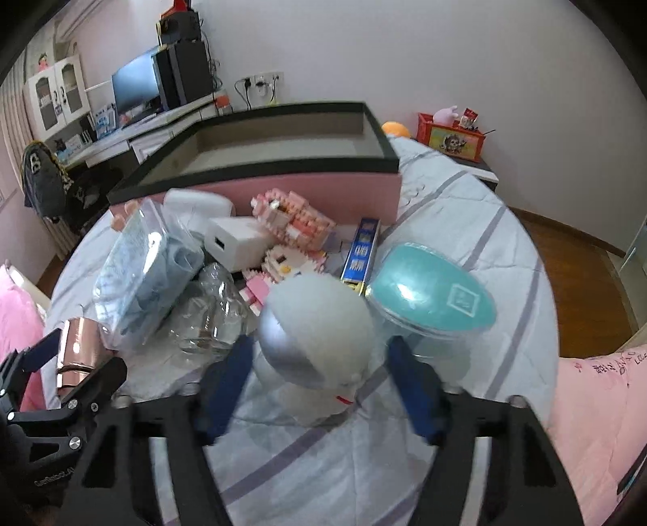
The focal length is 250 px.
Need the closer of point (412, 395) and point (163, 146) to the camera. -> point (412, 395)
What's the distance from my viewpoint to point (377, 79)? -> approximately 96.3 cm
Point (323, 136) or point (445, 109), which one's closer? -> point (323, 136)
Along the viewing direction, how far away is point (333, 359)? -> approximately 7.8 cm
